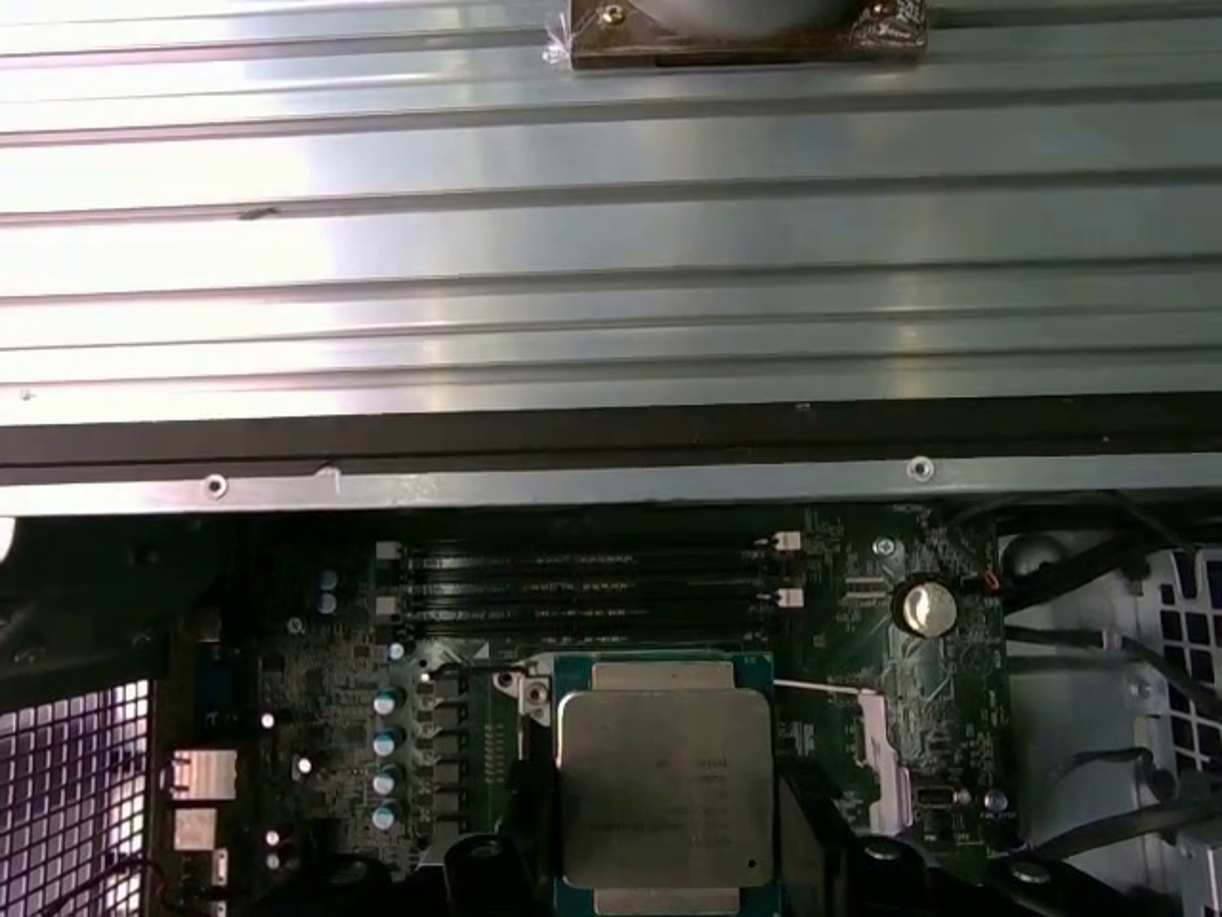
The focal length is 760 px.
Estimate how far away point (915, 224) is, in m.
0.32
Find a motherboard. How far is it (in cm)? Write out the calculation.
Position in the image: (409, 640)
Edge pixels: (251, 708), (1007, 708)
Size in pixels = 1007 - 251 = 756 px
Real size ≈ 28.7 cm
Distance from the camera = focal length × real size / size in pixels = 760 × 28.7 / 756 = 28.9 cm
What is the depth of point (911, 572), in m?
0.29
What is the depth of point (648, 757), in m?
0.15
